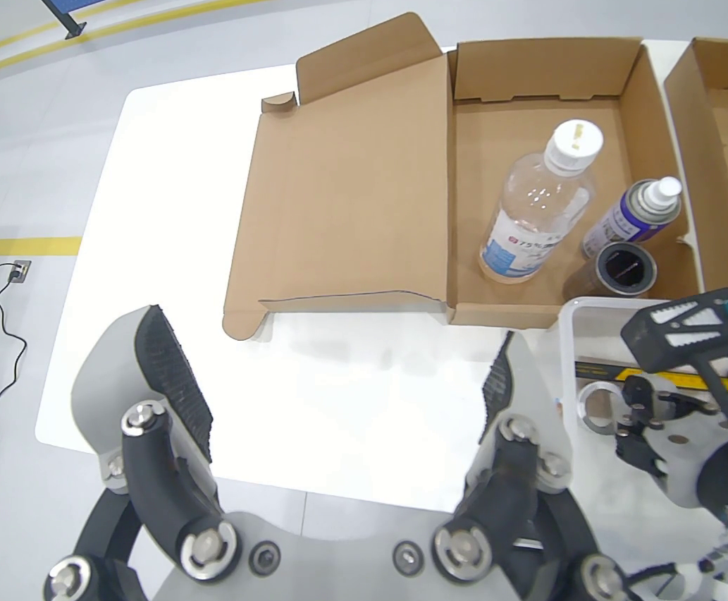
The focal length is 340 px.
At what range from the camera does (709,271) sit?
34.4 cm

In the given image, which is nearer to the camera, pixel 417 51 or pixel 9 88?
pixel 417 51

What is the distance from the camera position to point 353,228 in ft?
1.267

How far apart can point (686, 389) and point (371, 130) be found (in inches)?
17.07

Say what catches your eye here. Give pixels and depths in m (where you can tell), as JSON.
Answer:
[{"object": "clear bottle", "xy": [540, 207]}, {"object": "black can", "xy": [626, 271], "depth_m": 0.309}, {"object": "spray can", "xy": [633, 219], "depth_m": 0.293}, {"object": "ring", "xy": [597, 408]}]

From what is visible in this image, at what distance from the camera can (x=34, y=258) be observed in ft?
4.986

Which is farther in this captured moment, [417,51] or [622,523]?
[417,51]

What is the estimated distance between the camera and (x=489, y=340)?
0.368 metres

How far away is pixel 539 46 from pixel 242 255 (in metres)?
0.429

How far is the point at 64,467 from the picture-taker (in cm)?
115.4

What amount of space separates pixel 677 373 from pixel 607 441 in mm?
96

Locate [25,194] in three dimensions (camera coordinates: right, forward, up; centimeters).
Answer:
(-184.6, 167.9, 58.8)

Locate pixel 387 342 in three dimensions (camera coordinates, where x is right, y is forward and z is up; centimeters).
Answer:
(2.7, 38.3, -4.8)

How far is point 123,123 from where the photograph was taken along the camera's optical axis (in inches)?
22.02

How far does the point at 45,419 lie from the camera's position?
421mm

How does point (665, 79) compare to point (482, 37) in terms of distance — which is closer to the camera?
point (665, 79)

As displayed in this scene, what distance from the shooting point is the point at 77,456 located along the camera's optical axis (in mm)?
1159

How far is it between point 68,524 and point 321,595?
5.553 feet
